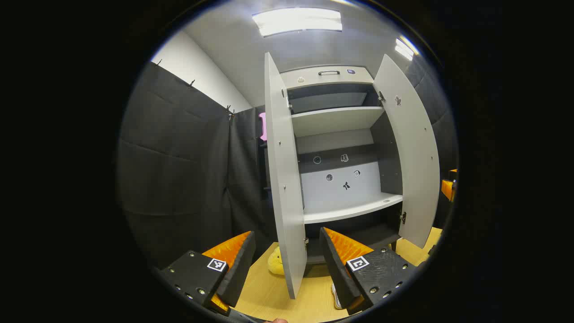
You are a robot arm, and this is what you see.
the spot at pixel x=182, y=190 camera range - 88 centimeters
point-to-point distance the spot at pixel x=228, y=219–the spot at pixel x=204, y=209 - 26 centimeters
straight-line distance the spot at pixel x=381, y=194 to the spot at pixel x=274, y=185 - 68 centimeters
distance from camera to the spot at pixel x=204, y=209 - 104 centimeters
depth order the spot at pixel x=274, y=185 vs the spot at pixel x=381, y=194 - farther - the spot at pixel x=381, y=194
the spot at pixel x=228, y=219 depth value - 99 centimeters
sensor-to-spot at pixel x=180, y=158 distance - 92 centimeters
